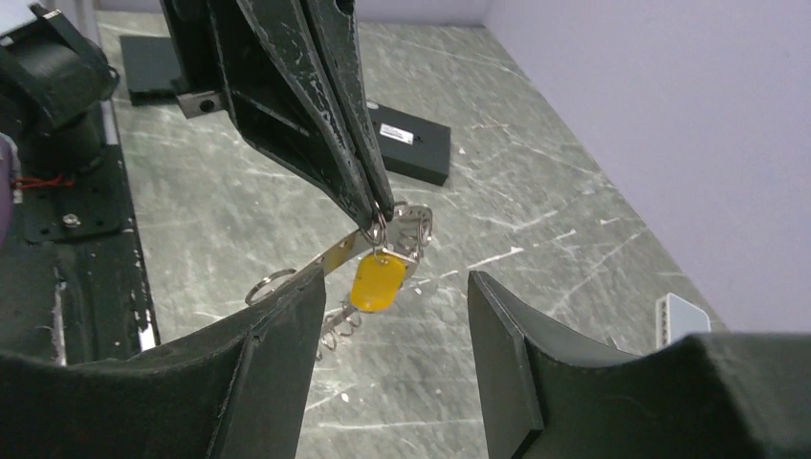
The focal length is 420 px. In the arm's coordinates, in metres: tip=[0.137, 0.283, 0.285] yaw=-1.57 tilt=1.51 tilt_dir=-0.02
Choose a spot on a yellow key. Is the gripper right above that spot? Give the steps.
Yellow key: at (381, 268)
Spot straight below the gripper: (309, 428)
Error right in the image ≈ -0.001 m
Error up in the image ≈ 0.019 m
Image right, in the arm's axes = (cos(yaw), sin(yaw)) = (cos(-1.57), sin(-1.57)) = (0.001, -1.000)
Image up, in the arm's axes = (-sin(yaw), cos(yaw)) = (1.000, 0.001)
Move = error right × image right + error up × image up = -0.001 × (0.001, -1.000) + 0.019 × (1.000, 0.001) = (0.019, 0.001) m
Goal = tip + move = (0.137, 0.283) + (0.019, 0.001) = (0.156, 0.284) m
Length of the move = √(0.019² + 0.001²) = 0.019 m
Lined up (within 0.02 m)? 0.019 < 0.02, so yes
